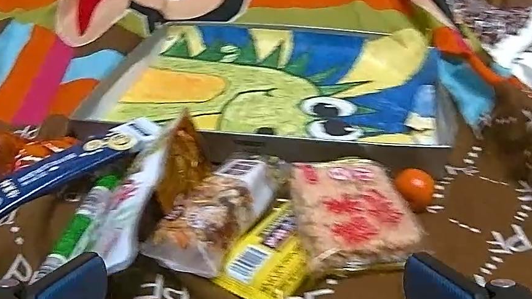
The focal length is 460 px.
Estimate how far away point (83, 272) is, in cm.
11.0
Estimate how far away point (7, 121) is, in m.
0.440
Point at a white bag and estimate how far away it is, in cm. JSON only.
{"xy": [130, 212], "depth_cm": 23.2}
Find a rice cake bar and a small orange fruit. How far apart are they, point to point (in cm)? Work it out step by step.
Rice cake bar: at (352, 212), depth ≈ 29.0 cm
Small orange fruit: at (414, 183), depth ≈ 32.5 cm
Gap in the image plane ≈ 5.7 cm
Depth gap = 32.5 - 29.0 = 3.5 cm
Distance = √(gap in the image plane² + depth gap²) = √(5.7² + 3.5²) = 6.7 cm
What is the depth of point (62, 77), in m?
0.514
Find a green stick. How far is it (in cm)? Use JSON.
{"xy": [77, 222], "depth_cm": 30.9}
